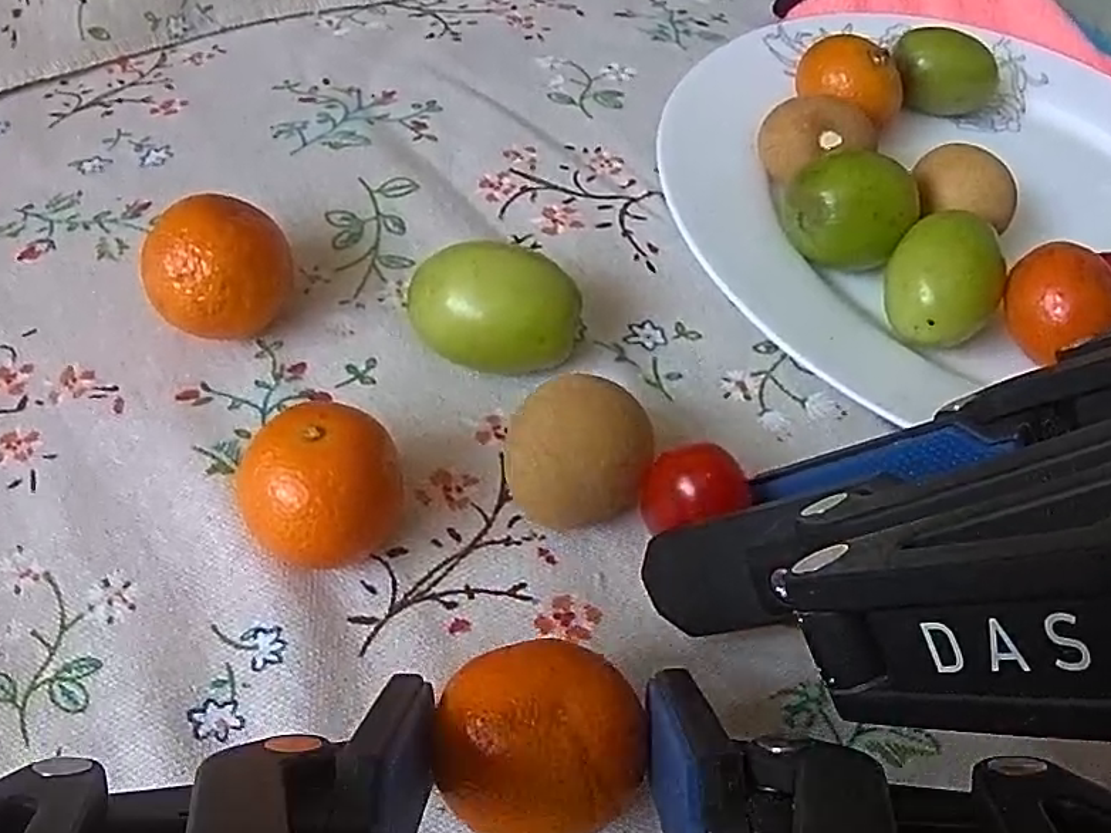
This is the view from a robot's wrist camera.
Prompt: Would the orange mandarin at x=536, y=788 need a longer hook than the green fruit at x=492, y=306 to pull it in to the camera?
Response: no

Prompt: In image coordinates where y increases downward, which object has the bigger y value: the green fruit at x=492, y=306 or the orange mandarin at x=536, y=788?
Response: the orange mandarin

Prompt: Comparing closeness to the camera, which of these claims is a mistake: the green fruit at x=492, y=306 is nearer or the orange mandarin at x=536, y=788 is nearer?
Response: the green fruit is nearer

Prompt: Using screen coordinates where y increases downward, is the dy needed to move a cursor from the green fruit at x=492, y=306 to the orange mandarin at x=536, y=788 negative or positive?
Response: positive

